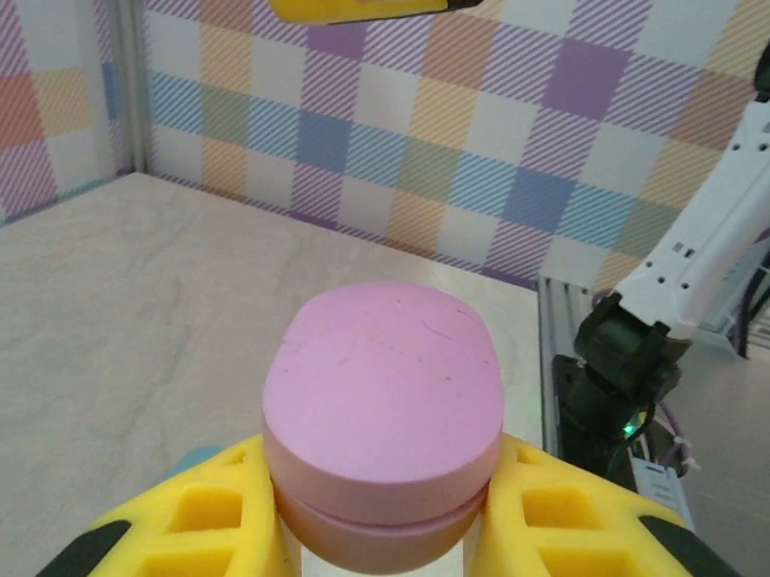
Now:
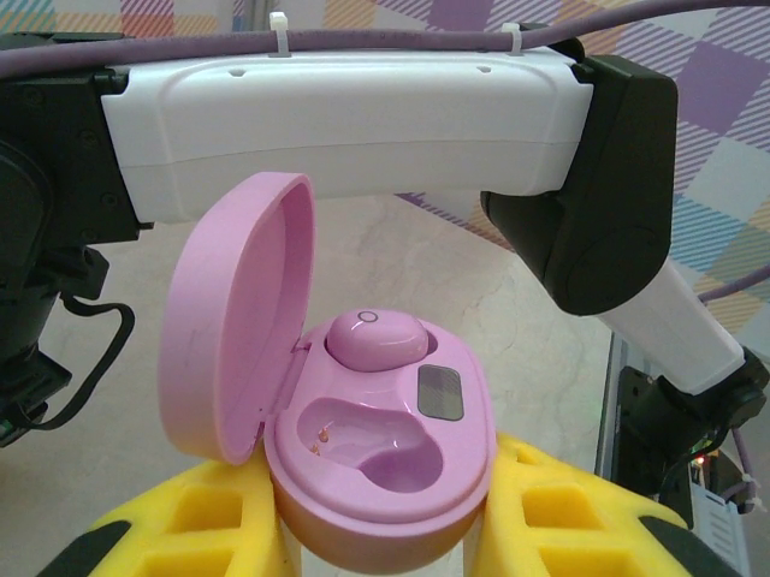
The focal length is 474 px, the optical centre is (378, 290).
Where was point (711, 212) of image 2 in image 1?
[606, 192]
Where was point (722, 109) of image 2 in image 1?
[596, 98]
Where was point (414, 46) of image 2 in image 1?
moved
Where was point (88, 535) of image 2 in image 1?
on the gripper
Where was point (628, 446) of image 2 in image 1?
[571, 437]
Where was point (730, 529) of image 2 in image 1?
[673, 495]
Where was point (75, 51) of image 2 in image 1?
out of view
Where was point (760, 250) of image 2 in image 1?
[654, 220]
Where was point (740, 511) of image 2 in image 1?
[679, 475]
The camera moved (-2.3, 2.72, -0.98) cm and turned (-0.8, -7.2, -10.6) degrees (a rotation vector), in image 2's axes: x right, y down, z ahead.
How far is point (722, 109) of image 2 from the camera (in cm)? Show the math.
Same point in image 1: (596, 98)
Lens distortion: small
Without the rotation = (596, 98) rotated by (0.8, 7.2, 10.6) degrees = (710, 128)
Parallax in y = 128 - 109 = 19 px
Pixels from centre = 128 - 290 = -162 px
Depth = (focal length * move down - pixels from centre * move ahead) / parallax = (474 * 2.72 - (-162) * (-0.98)) / 19 = (1289.28 - 158.76) / 19 = 1130.52 / 19 = 59.5 cm
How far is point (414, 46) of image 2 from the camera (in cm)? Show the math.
Same point in image 1: it moved, so can't triangulate
Depth: about 18.8 cm
